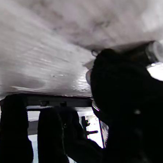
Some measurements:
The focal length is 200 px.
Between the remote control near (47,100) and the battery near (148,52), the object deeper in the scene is the remote control.
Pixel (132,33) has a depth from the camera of 0.08 m.
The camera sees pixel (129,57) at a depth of 0.09 m.
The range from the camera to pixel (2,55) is 0.08 m.
